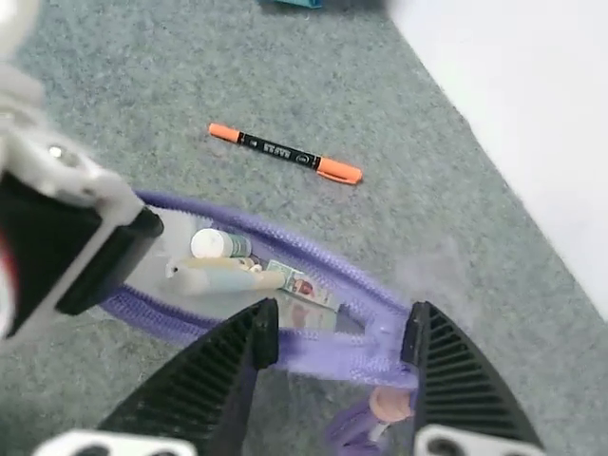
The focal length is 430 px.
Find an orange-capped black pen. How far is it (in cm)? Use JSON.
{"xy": [284, 151], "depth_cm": 37.9}
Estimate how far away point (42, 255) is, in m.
0.086
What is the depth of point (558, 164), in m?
0.417
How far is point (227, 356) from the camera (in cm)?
10.0
